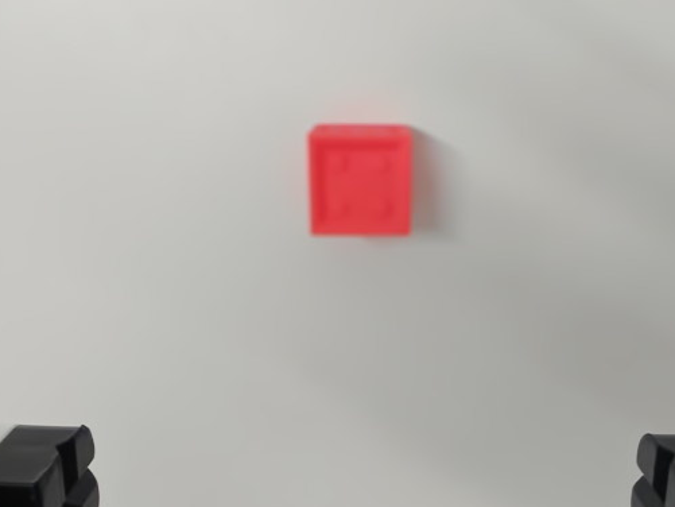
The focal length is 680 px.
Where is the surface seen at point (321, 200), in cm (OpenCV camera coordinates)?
(-0.8, -2.8, 35.9)

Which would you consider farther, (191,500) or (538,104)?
(191,500)

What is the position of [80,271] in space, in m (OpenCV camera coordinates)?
(-0.155, 0.011, 0.424)

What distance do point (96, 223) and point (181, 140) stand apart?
0.237ft

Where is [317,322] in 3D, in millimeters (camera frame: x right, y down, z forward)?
(-13, 43, 425)

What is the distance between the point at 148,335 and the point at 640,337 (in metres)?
0.306

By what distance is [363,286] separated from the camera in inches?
16.46

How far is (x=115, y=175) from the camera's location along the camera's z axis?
409 millimetres

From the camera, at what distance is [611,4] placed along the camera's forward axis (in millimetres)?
371

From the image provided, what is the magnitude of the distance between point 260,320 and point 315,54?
16.2 cm

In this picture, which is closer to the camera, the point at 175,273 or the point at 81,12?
the point at 81,12

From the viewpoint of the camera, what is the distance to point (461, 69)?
38.3 centimetres

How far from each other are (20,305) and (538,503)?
1.164ft

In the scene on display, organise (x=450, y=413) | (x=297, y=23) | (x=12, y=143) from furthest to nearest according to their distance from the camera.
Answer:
(x=450, y=413)
(x=12, y=143)
(x=297, y=23)

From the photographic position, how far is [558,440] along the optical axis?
1.432 ft

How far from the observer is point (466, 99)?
0.387 metres

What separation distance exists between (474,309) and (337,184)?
12.6cm

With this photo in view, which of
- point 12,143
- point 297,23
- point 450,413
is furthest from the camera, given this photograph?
point 450,413

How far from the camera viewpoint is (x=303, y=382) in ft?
1.429

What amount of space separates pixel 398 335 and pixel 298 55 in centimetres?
17.6

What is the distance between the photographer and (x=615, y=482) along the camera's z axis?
1.447ft

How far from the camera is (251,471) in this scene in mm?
453

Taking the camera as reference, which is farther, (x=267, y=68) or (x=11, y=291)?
(x=11, y=291)
